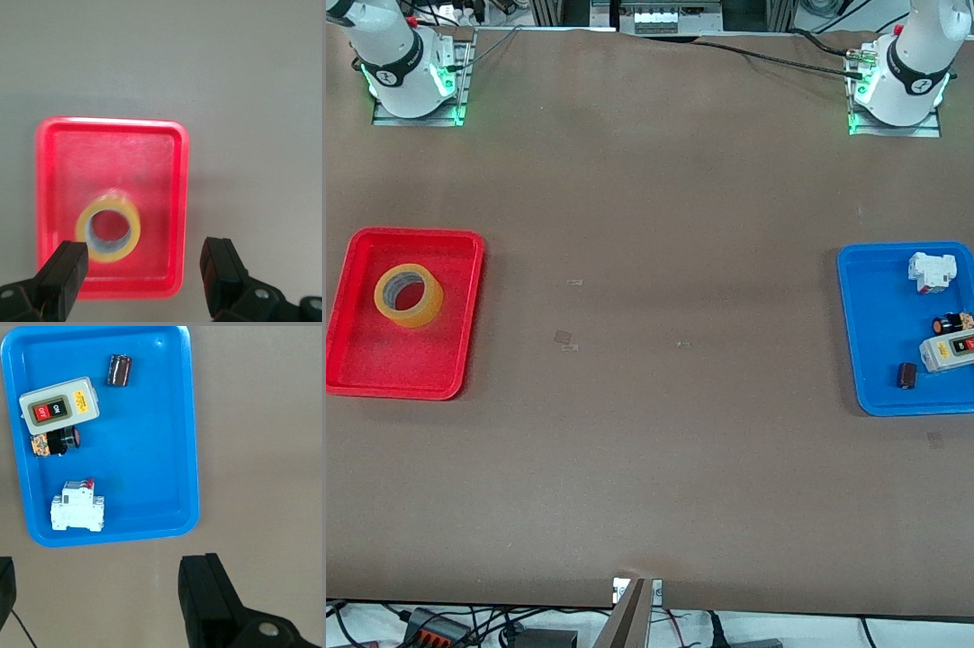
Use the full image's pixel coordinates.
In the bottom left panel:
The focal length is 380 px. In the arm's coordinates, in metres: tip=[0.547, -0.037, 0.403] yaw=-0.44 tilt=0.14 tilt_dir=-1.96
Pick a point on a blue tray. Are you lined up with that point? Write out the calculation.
Blue tray: at (157, 449)
Spot straight below the gripper: (112, 412)
Offset right in the image: about 0.068 m
Offset up in the image: about -0.058 m
Image right, in the arm's axes = (cos(yaw), sin(yaw)) = (cos(-0.44), sin(-0.44)) = (0.905, -0.426)
Image up, in the arm's axes = (-sin(yaw), cos(yaw)) = (0.426, 0.905)
Move = offset right * image right + offset up * image up = 0.068 * (0.905, -0.426) + (-0.058) * (0.426, 0.905) = (0.037, -0.081) m
Goal = tip + move = (0.547, -0.037) + (0.037, -0.081) = (0.584, -0.118) m
Length of the move = sqrt(0.037^2 + (-0.081)^2) = 0.089 m
Lined up (within 0.02 m)? 0.089 >= 0.02, so no
